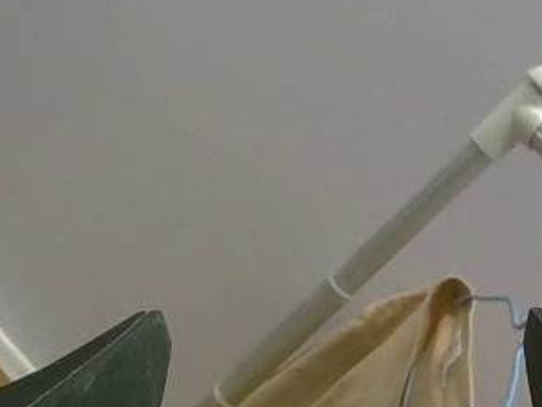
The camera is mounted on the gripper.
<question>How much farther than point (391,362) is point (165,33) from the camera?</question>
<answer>Seen from the camera, point (165,33) lies further off than point (391,362) by about 148 mm.</answer>
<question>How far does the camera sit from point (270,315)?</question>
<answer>The distance from the camera to point (270,315) comes out to 688 mm.</answer>
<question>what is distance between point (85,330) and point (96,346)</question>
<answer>The real-world distance between point (85,330) and point (96,346) is approximately 673 mm.</answer>
